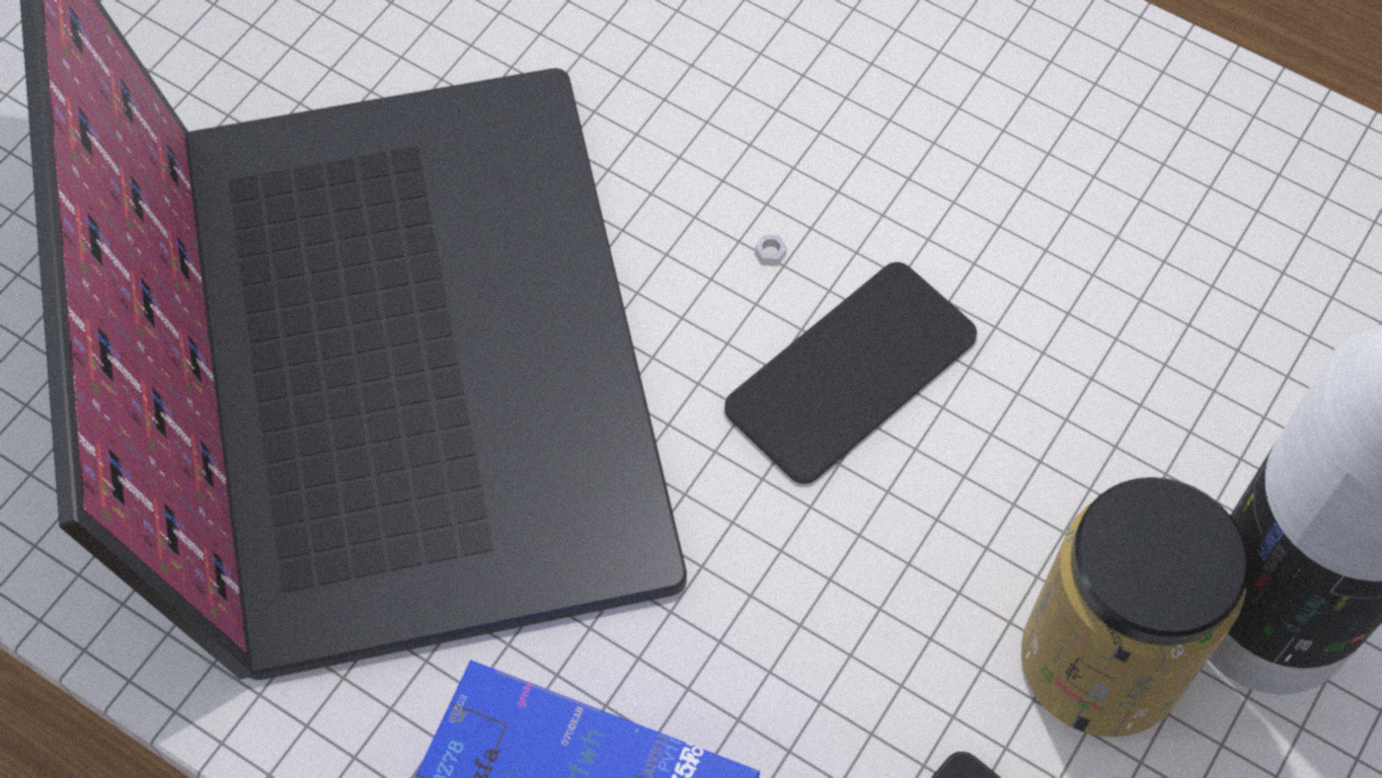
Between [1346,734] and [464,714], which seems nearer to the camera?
[464,714]

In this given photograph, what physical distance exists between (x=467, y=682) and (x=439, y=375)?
22.4 cm

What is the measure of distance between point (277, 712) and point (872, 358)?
37.3cm

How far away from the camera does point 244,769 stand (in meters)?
0.971

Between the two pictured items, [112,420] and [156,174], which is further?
[156,174]

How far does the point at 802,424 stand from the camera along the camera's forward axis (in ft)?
3.459

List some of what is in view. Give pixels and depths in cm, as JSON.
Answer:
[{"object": "laptop", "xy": [337, 360], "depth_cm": 106.6}, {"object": "jar", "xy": [1133, 605], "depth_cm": 86.2}]

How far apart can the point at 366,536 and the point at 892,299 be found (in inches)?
12.69

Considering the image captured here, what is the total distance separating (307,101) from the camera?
1.163 meters

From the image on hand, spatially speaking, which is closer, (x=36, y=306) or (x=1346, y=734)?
(x=1346, y=734)

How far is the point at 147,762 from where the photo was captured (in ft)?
5.492

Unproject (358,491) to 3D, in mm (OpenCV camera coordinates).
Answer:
(-178, 55, 1029)

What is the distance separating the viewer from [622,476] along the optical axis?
40.74 inches

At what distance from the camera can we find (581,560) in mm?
1012

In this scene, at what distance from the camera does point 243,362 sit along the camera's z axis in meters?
1.066

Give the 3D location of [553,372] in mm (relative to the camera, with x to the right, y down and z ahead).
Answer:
(-76, -9, 1064)

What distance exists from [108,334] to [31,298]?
23.1 centimetres

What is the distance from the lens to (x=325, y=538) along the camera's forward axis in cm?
101.6
